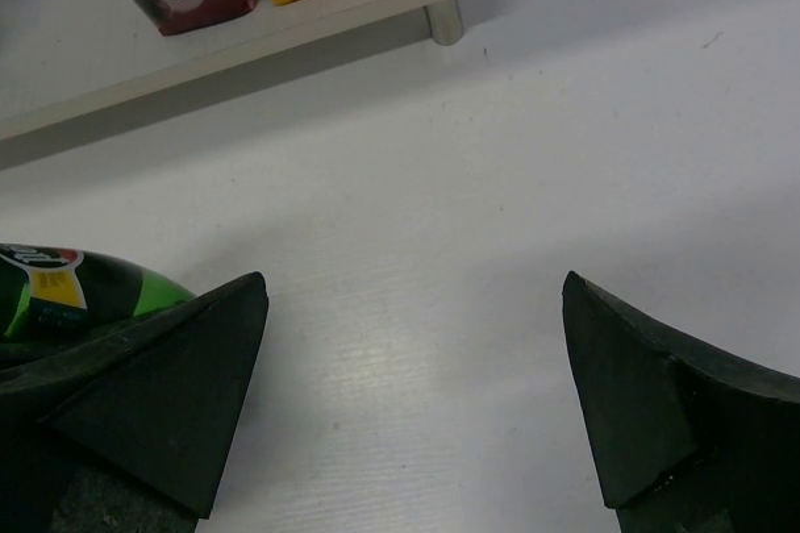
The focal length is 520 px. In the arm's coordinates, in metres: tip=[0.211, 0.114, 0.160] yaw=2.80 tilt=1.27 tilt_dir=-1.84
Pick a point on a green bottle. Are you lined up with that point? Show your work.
Green bottle: at (58, 294)
Spot straight below the gripper: (486, 361)
Error right in the image: about -0.175 m
Error up in the image: about 0.017 m
Image right, in the arm's axes = (cos(yaw), sin(yaw)) = (cos(2.80), sin(2.80)) = (-0.942, 0.335)
Image up, in the arm's axes = (-sin(yaw), cos(yaw)) = (-0.335, -0.942)
Move = error right * image right + error up * image up = -0.175 * (-0.942, 0.335) + 0.017 * (-0.335, -0.942) = (0.159, -0.075) m
New position = tip + move = (0.211, 0.114) + (0.159, -0.075) = (0.370, 0.039) m
Length of the move = sqrt(0.159^2 + (-0.075)^2) = 0.176 m
Lined up (within 0.02 m)? 0.176 >= 0.02, so no
